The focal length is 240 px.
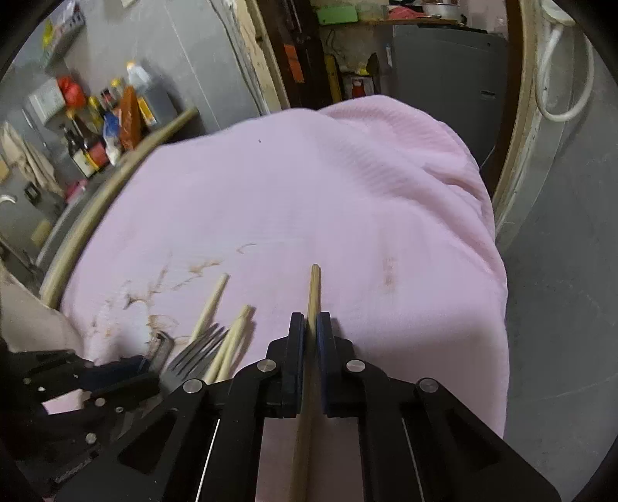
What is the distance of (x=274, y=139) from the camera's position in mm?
230

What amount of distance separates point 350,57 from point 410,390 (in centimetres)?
192.8

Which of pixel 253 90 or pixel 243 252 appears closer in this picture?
pixel 243 252

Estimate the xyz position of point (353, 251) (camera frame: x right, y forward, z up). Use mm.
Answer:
(28, 141, 4)

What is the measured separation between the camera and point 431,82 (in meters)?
0.609

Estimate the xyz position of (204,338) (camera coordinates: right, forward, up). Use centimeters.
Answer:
(-6.4, 13.4, -5.1)

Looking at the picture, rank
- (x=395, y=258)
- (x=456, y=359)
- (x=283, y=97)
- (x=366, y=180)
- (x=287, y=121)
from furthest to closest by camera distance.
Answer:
1. (x=283, y=97)
2. (x=287, y=121)
3. (x=366, y=180)
4. (x=395, y=258)
5. (x=456, y=359)

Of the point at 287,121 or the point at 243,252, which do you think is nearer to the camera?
the point at 243,252

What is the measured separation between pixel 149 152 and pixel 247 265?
0.503 metres

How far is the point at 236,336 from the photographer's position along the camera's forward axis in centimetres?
12.9

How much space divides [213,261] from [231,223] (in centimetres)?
3.5

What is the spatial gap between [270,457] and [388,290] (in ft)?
0.353

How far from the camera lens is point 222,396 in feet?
0.223

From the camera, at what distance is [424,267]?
0.397 ft

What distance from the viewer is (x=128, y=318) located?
0.156 metres

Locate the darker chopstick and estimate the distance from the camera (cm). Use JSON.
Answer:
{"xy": [314, 286], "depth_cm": 13.4}

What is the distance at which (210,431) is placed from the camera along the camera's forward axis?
0.059 metres

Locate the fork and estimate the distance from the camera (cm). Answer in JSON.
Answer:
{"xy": [197, 351], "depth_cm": 12.9}

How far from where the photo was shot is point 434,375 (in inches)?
3.57

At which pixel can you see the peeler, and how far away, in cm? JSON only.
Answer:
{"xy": [160, 346], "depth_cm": 13.6}
